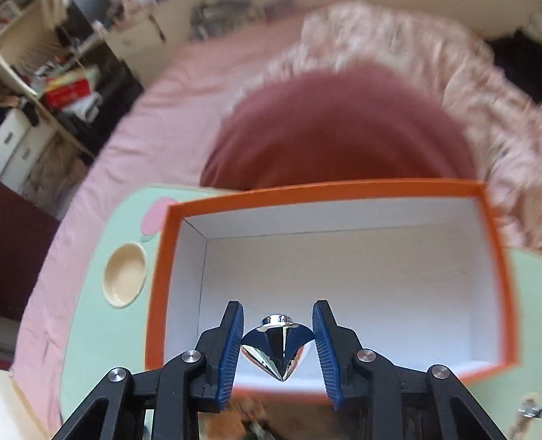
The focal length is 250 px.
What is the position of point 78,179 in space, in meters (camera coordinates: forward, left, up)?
(1.382, 1.368, 0.329)

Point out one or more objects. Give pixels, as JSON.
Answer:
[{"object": "orange box", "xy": [498, 260]}]

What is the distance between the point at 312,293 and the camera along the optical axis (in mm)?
204

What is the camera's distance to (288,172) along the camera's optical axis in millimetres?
241

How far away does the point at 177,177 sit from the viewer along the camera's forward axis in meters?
0.594

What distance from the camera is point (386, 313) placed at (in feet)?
0.599

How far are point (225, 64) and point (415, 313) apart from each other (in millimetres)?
946

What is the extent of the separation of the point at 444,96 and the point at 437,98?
0.056 ft

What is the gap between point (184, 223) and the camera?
21.4 cm

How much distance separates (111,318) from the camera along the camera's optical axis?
0.811 ft

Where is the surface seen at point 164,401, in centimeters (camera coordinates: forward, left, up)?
(5.0, 3.0, -4.8)

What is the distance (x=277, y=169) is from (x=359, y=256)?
0.115 metres

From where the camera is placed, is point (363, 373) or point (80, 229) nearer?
point (363, 373)

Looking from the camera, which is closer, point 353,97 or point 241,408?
point 241,408

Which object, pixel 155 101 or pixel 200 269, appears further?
pixel 155 101

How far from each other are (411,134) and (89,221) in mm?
813

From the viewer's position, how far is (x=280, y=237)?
23.4 cm

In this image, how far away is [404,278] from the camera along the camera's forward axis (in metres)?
0.191
